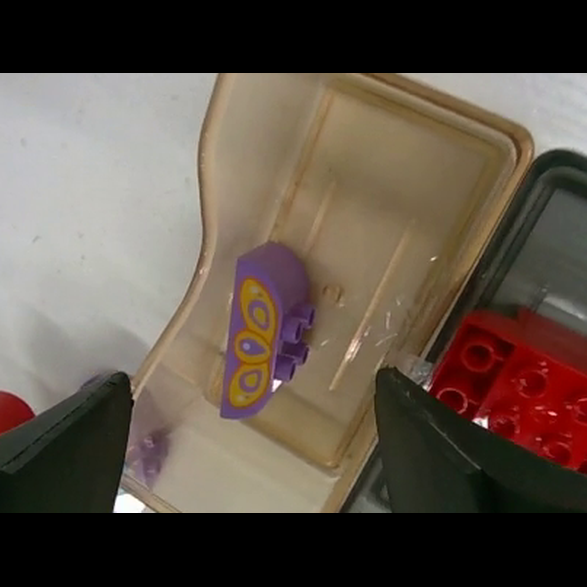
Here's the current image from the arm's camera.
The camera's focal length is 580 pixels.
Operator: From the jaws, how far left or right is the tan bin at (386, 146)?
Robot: 4.5 cm right
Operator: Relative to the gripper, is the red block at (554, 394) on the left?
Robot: nope
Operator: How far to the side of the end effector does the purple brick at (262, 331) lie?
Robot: 0.2 cm right
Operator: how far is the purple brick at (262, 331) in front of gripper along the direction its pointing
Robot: 4.1 cm
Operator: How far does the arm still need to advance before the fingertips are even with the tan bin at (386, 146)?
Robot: 8.9 cm
